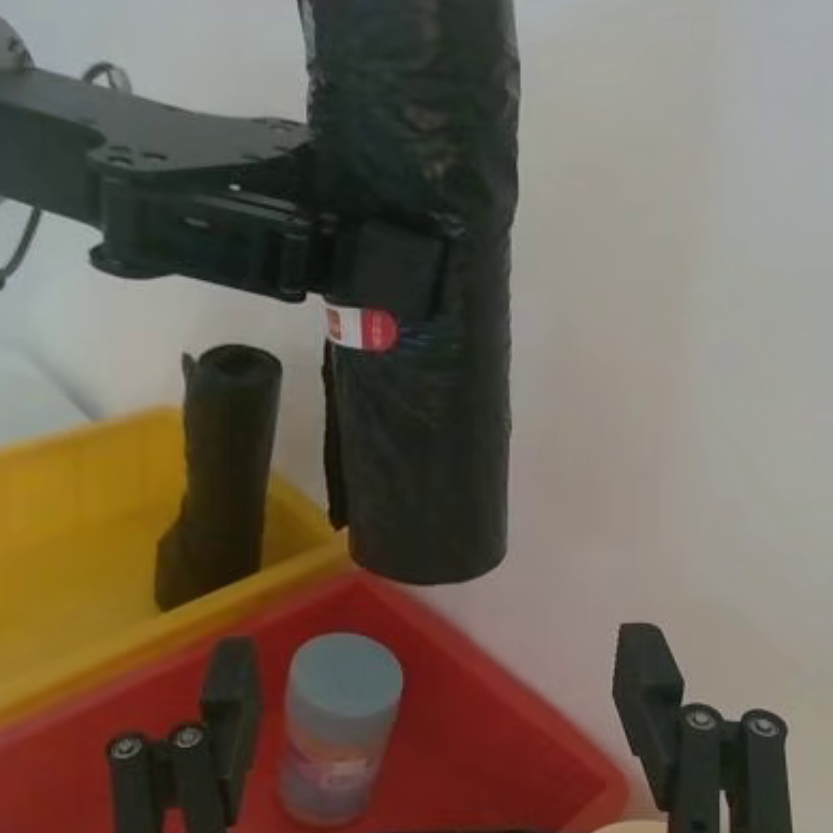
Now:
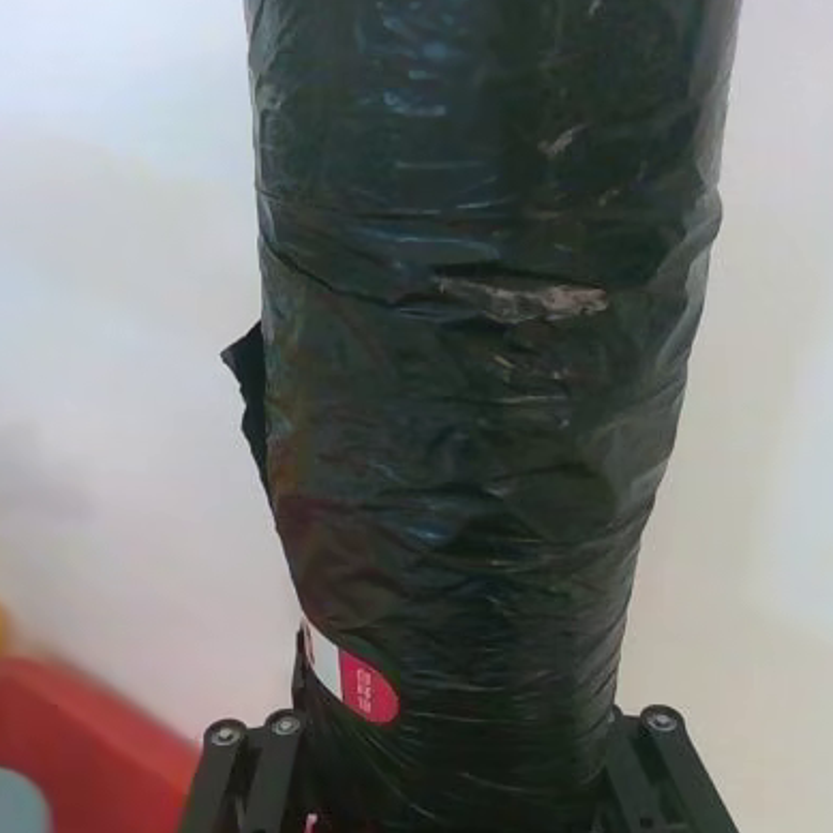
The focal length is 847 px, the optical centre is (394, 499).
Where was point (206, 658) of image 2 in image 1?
[534, 584]
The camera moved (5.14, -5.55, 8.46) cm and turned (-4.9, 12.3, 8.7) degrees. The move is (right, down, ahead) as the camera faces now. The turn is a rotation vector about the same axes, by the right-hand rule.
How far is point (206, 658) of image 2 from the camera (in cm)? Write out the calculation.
In image 1: (534, 584)
Lens distortion: small
Without the rotation = (534, 584) rotated by (4.9, -12.3, -8.7) degrees = (357, 503)
Disparity in y = 503 − 658 = -155 px
Pixels from centre = 503 − 499 = 4 px
Depth = (focal length × move down − pixels from centre × move ahead) / disparity = (847 × (-5.55) − 4 × 8.46) / (-155) = (-4700.85 − 33.84) / (-155) = -4734.69 / (-155) = 30.5 cm
